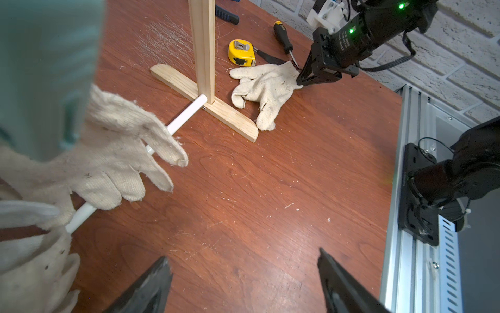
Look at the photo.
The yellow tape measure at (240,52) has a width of 56 mm.
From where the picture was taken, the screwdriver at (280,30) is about 438 mm away.
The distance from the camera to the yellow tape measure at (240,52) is 373 mm.
